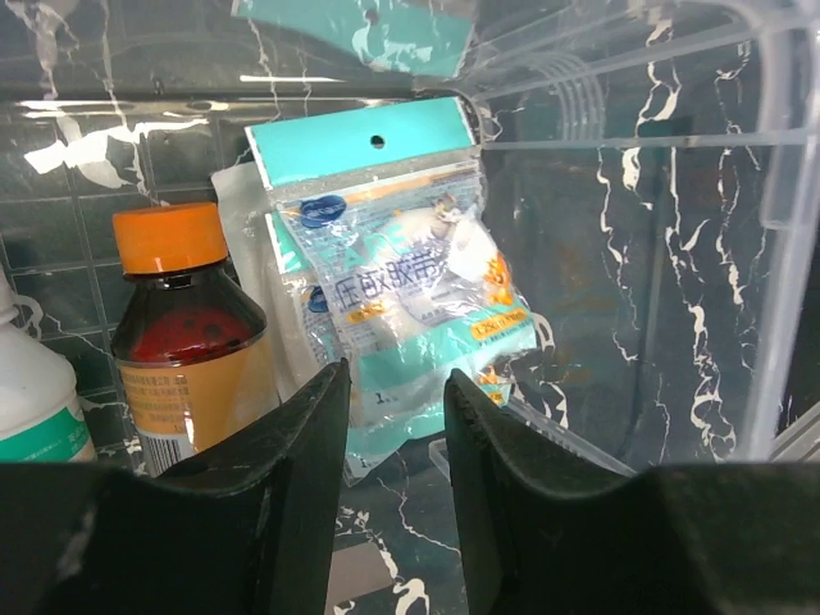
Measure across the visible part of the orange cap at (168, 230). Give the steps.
Actual size ≈ 1.7 cm
Endpoints: (165, 206), (175, 271)
Size in pixels = √((175 - 165)² + (271 - 206)²) = 66 px
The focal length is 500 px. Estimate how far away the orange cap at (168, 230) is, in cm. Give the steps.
Depth = focal length × actual size / size in pixels = 500 × 1.7 / 66 = 12.9 cm
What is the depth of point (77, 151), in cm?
15.1
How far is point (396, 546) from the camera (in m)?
0.24
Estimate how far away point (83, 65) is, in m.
0.15
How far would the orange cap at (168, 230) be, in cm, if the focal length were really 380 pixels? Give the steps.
Depth = focal length × actual size / size in pixels = 380 × 1.7 / 66 = 9.8 cm
